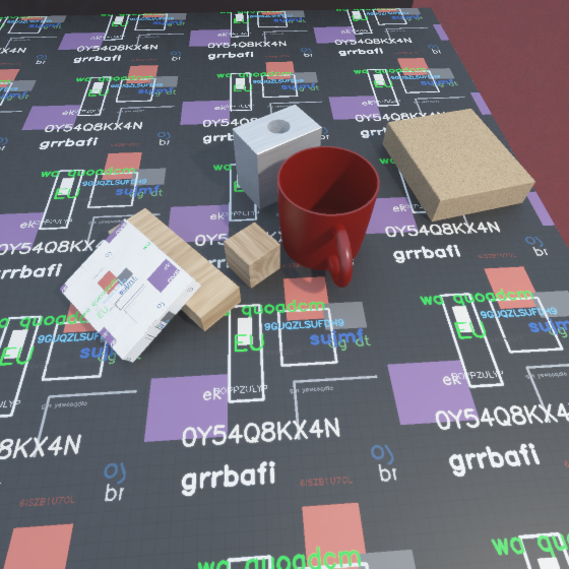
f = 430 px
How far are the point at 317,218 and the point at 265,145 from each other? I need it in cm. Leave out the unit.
10
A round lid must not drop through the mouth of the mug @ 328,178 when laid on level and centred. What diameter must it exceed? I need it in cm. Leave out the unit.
8
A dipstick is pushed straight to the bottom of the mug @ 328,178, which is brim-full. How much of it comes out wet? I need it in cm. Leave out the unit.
7
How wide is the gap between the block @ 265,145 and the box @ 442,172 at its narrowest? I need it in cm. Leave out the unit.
9
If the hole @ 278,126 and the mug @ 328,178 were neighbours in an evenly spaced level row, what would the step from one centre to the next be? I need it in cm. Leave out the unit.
9
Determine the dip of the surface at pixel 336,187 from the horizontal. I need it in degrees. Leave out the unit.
87
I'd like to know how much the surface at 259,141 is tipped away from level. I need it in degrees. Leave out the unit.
0
